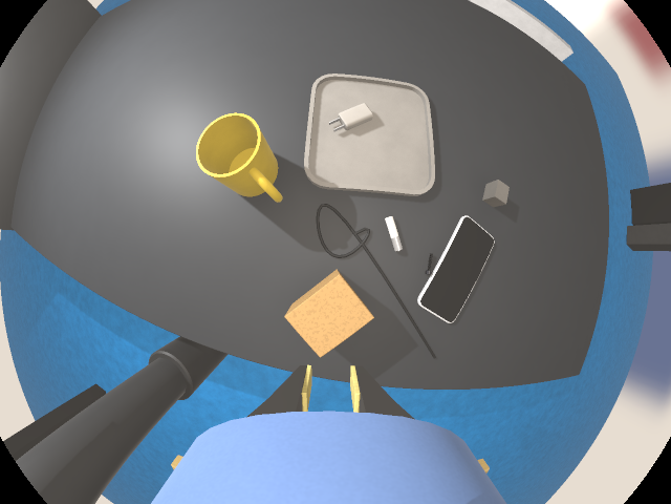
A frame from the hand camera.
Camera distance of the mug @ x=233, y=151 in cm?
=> approximately 27.3 cm
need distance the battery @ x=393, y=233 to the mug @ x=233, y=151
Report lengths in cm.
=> approximately 23.4 cm
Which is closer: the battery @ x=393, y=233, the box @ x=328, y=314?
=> the box
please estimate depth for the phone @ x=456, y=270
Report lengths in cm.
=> approximately 29.8 cm
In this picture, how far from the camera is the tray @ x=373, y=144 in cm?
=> approximately 29.6 cm
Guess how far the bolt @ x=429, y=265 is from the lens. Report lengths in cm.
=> approximately 29.7 cm
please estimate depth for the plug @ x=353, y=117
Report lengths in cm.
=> approximately 27.8 cm
